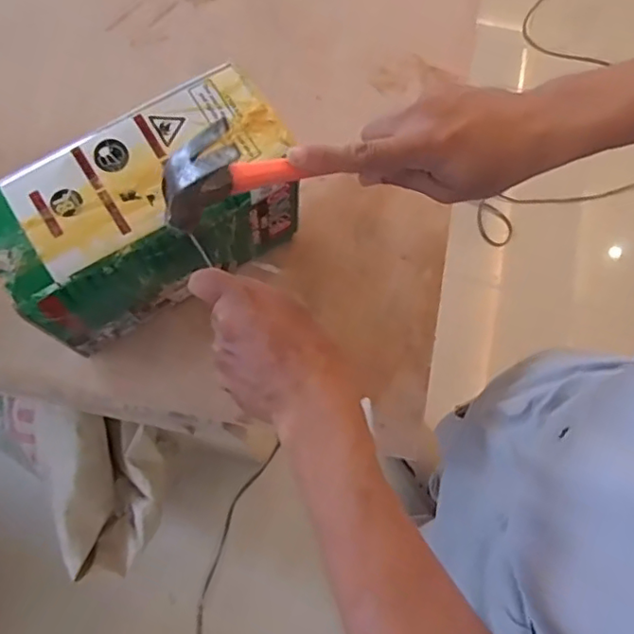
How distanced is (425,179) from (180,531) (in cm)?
103.1

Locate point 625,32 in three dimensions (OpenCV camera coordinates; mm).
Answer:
(974, -898, 1800)

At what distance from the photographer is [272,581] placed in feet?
3.909

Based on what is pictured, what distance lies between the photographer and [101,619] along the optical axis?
1.173 m

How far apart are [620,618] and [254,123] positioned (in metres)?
0.372

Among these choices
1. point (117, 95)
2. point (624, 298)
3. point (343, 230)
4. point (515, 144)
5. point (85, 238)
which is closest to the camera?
point (515, 144)

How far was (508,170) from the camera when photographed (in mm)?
365

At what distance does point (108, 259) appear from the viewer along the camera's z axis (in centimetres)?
40.5

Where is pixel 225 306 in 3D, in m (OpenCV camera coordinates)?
(-0.060, -0.008, 0.379)

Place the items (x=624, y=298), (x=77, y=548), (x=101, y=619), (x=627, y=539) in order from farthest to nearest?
1. (x=624, y=298)
2. (x=101, y=619)
3. (x=77, y=548)
4. (x=627, y=539)

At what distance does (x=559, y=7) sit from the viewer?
1774mm

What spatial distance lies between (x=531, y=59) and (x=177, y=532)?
5.012 feet

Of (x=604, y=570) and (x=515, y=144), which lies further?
(x=515, y=144)

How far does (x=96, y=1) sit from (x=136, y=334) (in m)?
0.377

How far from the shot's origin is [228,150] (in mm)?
308

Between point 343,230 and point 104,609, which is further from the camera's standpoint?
point 104,609

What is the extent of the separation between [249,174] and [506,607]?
1.233 feet

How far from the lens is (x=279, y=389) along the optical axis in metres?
0.359

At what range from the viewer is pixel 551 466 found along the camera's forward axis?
0.376 metres

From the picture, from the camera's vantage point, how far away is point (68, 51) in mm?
609

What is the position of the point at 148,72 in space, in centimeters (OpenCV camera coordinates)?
(-18.7, -27.2, 63.3)

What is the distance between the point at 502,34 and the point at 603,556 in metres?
2.440

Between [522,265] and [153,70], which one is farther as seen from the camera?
[522,265]
